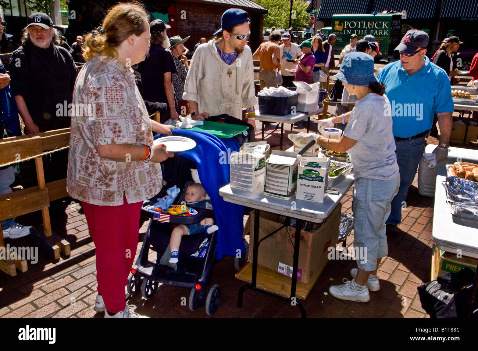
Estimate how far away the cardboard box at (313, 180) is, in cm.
253.9
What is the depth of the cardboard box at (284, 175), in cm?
261.7
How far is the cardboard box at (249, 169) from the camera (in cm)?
270.1
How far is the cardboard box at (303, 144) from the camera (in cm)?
294.8
